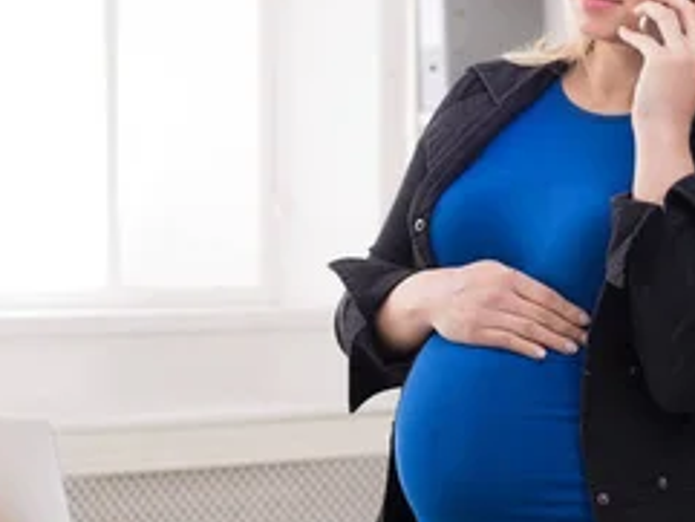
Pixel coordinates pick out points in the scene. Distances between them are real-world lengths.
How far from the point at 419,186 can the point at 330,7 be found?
2.68 metres

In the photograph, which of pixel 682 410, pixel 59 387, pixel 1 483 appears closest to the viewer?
pixel 682 410

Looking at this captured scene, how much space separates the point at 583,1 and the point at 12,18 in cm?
261

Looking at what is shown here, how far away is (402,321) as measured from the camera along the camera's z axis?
2.01 m

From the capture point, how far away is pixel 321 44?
4712 mm

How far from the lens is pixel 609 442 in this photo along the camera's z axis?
1.87m

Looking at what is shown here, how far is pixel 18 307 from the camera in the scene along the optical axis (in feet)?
14.5

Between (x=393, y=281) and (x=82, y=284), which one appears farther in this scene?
(x=82, y=284)

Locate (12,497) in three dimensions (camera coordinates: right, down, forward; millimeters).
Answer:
(-400, 282, 2607)

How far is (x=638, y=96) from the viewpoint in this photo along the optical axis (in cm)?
188

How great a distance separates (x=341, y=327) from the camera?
2.09 metres

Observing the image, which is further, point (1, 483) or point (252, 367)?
point (252, 367)

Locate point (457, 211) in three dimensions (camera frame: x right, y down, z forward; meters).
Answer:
(0.10, -0.04, 1.99)

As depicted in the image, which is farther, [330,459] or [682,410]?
[330,459]

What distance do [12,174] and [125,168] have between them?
0.27 metres

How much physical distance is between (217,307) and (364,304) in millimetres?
2645

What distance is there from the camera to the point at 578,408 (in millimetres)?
1899

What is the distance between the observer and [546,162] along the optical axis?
1.96m

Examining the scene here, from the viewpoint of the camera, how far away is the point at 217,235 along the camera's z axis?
15.5 feet

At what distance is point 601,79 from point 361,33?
2.64 meters

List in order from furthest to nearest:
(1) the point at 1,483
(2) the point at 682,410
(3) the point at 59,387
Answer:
(3) the point at 59,387 → (1) the point at 1,483 → (2) the point at 682,410

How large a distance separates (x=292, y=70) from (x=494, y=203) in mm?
2835

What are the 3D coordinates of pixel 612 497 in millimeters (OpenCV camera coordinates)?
(224, 200, 1859)
